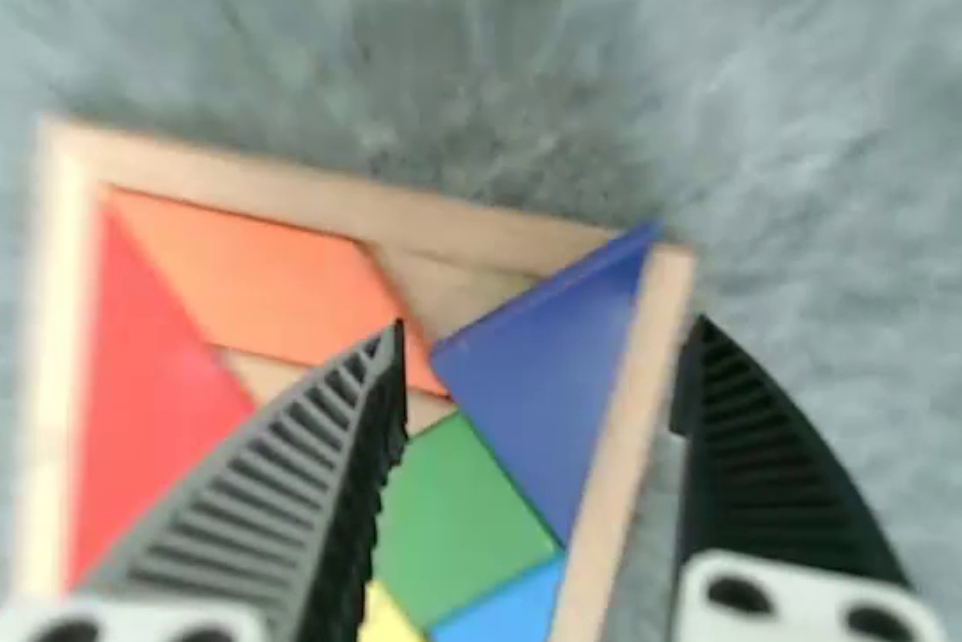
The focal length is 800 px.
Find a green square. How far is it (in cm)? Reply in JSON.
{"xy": [461, 532], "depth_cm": 16.2}
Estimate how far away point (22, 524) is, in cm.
18.1
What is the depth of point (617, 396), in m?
0.148
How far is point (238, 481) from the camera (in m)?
0.090
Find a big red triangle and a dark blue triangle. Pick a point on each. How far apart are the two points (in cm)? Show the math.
Big red triangle: at (162, 403), depth ≈ 16.4 cm
Dark blue triangle: at (527, 371), depth ≈ 14.9 cm
Gap across the image ≈ 7.4 cm
Depth gap = 16.4 - 14.9 = 1.5 cm
Distance = √(gap across the image² + depth gap²) = √(7.4² + 1.5²) = 7.6 cm
